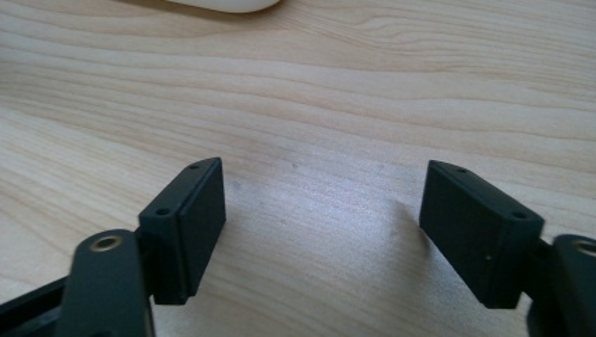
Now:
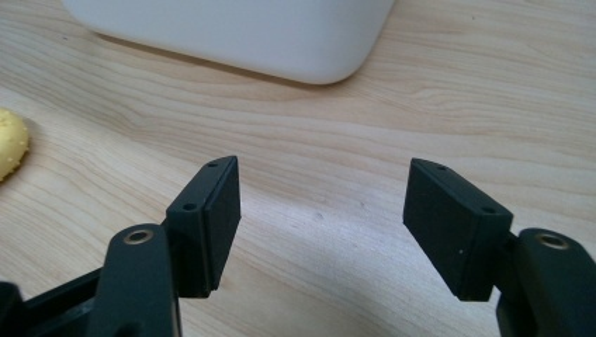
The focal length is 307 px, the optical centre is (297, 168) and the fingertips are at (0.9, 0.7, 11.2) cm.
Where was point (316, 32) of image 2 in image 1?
out of view
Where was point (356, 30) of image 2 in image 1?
out of view
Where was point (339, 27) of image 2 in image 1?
out of view
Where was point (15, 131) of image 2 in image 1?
out of view
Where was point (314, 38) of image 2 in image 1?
out of view
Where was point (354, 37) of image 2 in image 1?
out of view
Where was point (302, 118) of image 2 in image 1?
[218, 58]
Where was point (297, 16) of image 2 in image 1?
out of view
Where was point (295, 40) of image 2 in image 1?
out of view
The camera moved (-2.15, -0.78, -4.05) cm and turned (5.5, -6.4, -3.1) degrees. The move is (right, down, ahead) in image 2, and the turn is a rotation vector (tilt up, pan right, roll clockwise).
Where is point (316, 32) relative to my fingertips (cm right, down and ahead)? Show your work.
Same point in image 1: out of view, so can't triangulate
Depth ≈ 16.3 cm
Right of the camera = (x − centre x) × depth / focal length = (316 − 297) × 16.3 / 307 = 1.0 cm
Down from the camera = (y − centre y) × depth / focal length = (32 − 168) × 16.3 / 307 = -7.2 cm
From the fingertips = (right, down, depth) − fingertips = (1.0, -7.2, 16.3) − (0.9, 0.7, 11.2) = (0.1, -7.9, 5.1) cm
Would the fingertips close on that exact spot? no
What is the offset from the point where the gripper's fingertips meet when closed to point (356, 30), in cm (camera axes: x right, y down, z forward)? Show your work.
Same point in image 1: out of view, so can't triangulate
Depth ≈ 16.5 cm
Right of the camera = (x − centre x) × depth / focal length = (356 − 297) × 16.5 / 307 = 3.2 cm
Down from the camera = (y − centre y) × depth / focal length = (30 − 168) × 16.5 / 307 = -7.4 cm
From the fingertips = (right, down, depth) − fingertips = (3.2, -7.4, 16.5) − (0.9, 0.7, 11.2) = (2.3, -8.1, 5.3) cm
Would the fingertips close on that exact spot? no
